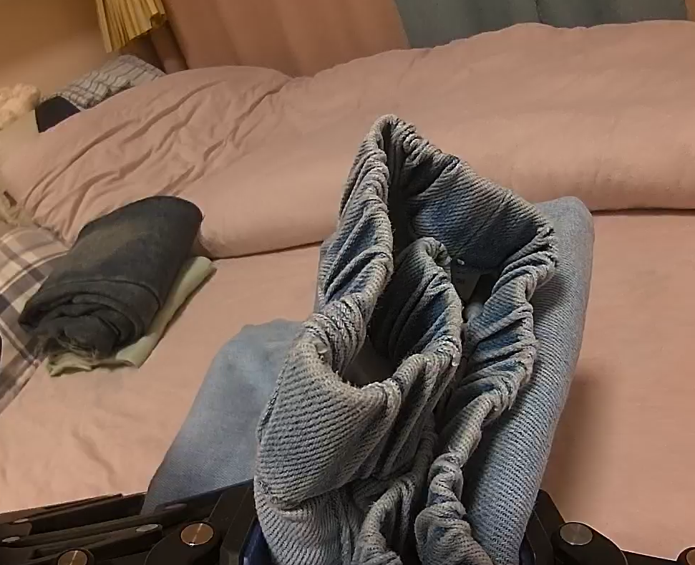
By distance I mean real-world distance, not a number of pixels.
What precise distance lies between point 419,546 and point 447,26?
1118 millimetres

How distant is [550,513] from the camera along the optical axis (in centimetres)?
7.8

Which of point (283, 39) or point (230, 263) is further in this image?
point (283, 39)

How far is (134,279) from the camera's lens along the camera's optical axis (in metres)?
0.41

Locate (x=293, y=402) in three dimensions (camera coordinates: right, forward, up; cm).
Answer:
(-0.9, 7.2, -2.0)

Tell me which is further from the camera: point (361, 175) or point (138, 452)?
point (138, 452)

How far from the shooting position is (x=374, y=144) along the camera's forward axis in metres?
0.10

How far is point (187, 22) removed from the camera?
1.16 m

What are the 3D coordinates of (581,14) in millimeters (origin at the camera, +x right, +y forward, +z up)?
(513, 775, 641)

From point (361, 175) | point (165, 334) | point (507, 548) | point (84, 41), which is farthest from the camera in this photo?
point (84, 41)

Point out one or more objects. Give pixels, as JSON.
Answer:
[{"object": "pants", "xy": [409, 361]}]

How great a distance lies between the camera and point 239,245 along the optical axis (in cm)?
49.0

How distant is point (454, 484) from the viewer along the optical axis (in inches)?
3.15

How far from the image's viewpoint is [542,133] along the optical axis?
0.34m

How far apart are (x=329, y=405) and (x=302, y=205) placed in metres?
0.39

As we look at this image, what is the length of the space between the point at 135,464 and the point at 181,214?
292mm

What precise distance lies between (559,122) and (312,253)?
0.888 ft

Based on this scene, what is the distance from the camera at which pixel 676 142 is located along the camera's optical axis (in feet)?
0.90
